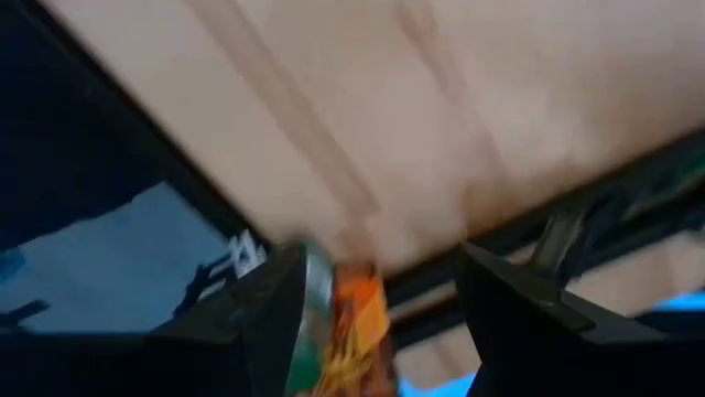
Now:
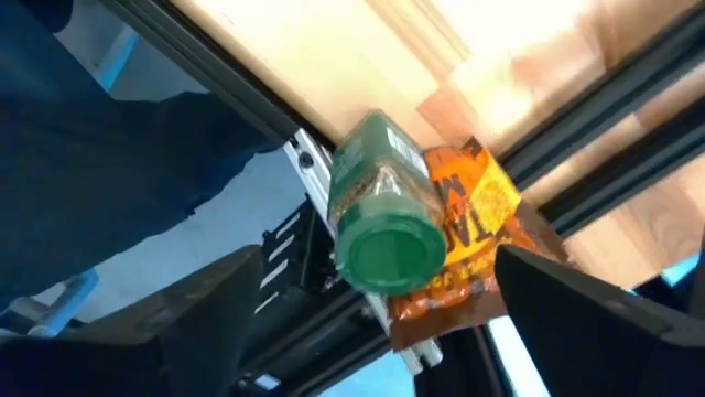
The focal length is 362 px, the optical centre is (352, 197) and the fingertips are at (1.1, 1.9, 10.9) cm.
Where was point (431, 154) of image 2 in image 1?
[340, 268]
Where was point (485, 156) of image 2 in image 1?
[376, 282]
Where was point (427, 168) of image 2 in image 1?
[333, 287]
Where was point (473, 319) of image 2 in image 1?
out of view
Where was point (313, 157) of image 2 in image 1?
[250, 255]
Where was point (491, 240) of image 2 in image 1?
[359, 360]
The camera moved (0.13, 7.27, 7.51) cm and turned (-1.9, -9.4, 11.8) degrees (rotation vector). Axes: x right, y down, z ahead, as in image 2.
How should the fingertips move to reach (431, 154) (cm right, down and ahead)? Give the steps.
Same point in image 1: (340, 268)
Lens distortion: small
Corrected for the turn = (340, 268) rotated by (1.9, 9.4, -11.8) degrees = (413, 251)
Shift in y = 251 - 154 = 97 px
Pixels from centre = 251 - 197 = 54 px
Depth = (focal length * move down - pixels from centre * move ahead) / shift = (362 * 7.27 - 54 * 7.51) / 97 = (2631.74 - 405.54) / 97 = 2226.2 / 97 = 23.0 cm
Right of the camera = (x - centre x) * depth / focal length = (431 - 352) * 23.0 / 362 = 5.0 cm
Down from the camera = (y - centre y) * depth / focal length = (154 - 197) * 23.0 / 362 = -2.7 cm
From the fingertips = (right, down, depth) - fingertips = (5.0, -2.7, 23.0) - (1.1, 1.9, 10.9) = (3.9, -4.6, 12.1) cm
Between the fingers? no
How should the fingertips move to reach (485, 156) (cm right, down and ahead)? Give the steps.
Same point in image 1: (376, 282)
Lens distortion: small
Corrected for the turn = (376, 282) rotated by (1.9, 9.4, -11.8) degrees = (452, 259)
Shift in y = 259 - 156 = 103 px
Pixels from centre = 259 - 197 = 62 px
Depth = (focal length * move down - pixels from centre * move ahead) / shift = (362 * 7.27 - 62 * 7.51) / 103 = (2631.74 - 465.62) / 103 = 2166.12 / 103 = 21.0 cm
Right of the camera = (x - centre x) * depth / focal length = (485 - 352) * 21.0 / 362 = 7.7 cm
Down from the camera = (y - centre y) * depth / focal length = (156 - 197) * 21.0 / 362 = -2.4 cm
From the fingertips = (right, down, depth) - fingertips = (7.7, -2.4, 21.0) - (1.1, 1.9, 10.9) = (6.6, -4.3, 10.1) cm
Between the fingers? no
